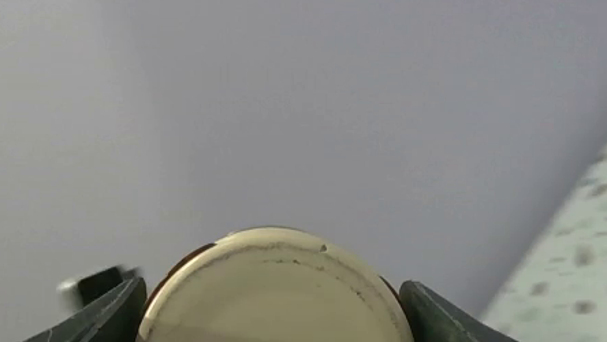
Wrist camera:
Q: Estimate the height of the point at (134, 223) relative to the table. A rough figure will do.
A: It's 43 cm up.
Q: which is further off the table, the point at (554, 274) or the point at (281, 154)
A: The point at (281, 154) is higher.
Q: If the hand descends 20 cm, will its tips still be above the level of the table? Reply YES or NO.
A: YES
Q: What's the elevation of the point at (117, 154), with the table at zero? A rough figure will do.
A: It's 49 cm up.
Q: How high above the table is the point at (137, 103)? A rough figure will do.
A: Its height is 50 cm.
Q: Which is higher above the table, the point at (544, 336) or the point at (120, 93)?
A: The point at (120, 93) is higher.
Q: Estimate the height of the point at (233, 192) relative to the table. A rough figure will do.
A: Its height is 35 cm.
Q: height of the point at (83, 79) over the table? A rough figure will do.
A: It's 57 cm up.
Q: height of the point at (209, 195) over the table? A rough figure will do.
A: Its height is 37 cm.
